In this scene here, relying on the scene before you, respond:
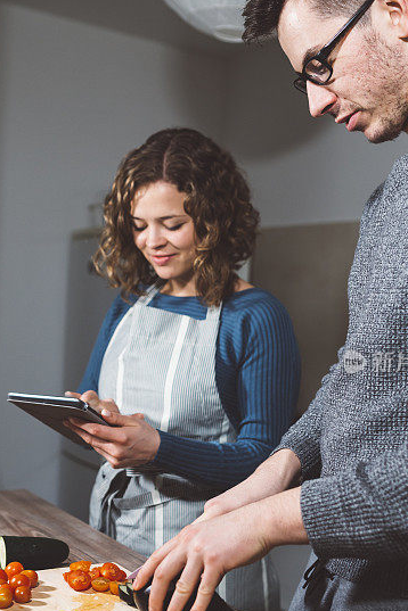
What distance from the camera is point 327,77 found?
1.04m

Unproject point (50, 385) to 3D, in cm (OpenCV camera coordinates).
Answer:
(-74, 39, 378)

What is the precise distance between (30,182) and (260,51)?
1358 mm

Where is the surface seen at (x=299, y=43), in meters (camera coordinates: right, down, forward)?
(0.13, -0.34, 1.05)

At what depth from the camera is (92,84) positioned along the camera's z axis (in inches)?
155

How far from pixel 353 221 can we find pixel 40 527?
7.25 ft

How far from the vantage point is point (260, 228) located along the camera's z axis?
3.87 metres

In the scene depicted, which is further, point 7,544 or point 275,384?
point 275,384

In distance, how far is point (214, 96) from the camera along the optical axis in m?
4.35

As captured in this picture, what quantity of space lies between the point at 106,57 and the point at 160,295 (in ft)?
7.91

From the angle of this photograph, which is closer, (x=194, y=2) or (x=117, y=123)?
(x=194, y=2)

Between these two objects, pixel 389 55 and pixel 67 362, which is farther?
pixel 67 362

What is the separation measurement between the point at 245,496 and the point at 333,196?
266 centimetres

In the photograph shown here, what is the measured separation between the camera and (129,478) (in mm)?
1694

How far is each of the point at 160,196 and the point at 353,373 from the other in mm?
919

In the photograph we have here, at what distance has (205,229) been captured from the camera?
1.83m

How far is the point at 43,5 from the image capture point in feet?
12.1

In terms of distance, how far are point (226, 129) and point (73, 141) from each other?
3.02 feet

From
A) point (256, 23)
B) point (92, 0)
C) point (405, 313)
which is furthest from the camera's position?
point (92, 0)

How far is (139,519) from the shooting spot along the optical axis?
5.38ft

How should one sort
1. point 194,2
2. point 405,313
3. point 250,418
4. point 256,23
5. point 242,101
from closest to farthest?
point 405,313
point 256,23
point 250,418
point 194,2
point 242,101

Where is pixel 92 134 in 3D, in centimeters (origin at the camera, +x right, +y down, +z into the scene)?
(-55, -84, 392)

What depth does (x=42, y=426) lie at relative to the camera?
12.5 ft
